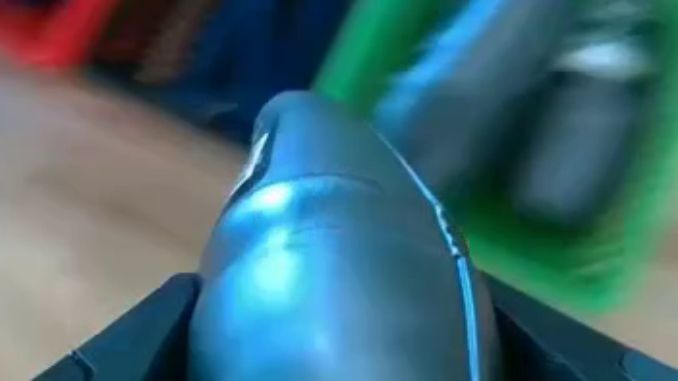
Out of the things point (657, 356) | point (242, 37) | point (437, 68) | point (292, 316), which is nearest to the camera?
point (292, 316)

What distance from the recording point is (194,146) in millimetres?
304

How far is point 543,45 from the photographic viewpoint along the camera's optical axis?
0.224 metres

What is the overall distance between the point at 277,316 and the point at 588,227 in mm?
174

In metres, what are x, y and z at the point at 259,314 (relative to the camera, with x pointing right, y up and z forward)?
(-0.010, -0.015, 0.074)

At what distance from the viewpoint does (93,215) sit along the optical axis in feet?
1.011

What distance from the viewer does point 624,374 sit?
0.071 m

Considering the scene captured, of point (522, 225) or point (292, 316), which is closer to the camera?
point (292, 316)

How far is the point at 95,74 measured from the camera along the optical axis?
0.264 m

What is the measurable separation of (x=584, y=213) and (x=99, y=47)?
209 millimetres

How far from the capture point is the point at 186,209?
29.5cm

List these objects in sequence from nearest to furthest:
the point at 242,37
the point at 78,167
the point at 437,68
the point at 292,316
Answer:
the point at 292,316 < the point at 437,68 < the point at 242,37 < the point at 78,167

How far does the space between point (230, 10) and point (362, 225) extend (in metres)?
0.239

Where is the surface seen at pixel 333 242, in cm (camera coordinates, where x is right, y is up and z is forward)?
(-0.1, -0.6, 7.9)

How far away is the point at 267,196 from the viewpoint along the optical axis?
88 mm

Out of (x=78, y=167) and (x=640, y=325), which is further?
(x=78, y=167)

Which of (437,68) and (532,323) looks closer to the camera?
(532,323)

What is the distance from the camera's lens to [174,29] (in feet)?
0.976

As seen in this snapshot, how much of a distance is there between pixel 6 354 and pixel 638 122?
0.974ft

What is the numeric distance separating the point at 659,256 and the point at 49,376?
228mm

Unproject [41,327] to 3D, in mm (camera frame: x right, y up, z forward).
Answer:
(-148, -68, 299)

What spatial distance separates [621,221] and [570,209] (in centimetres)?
1.8

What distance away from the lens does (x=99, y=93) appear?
0.328m
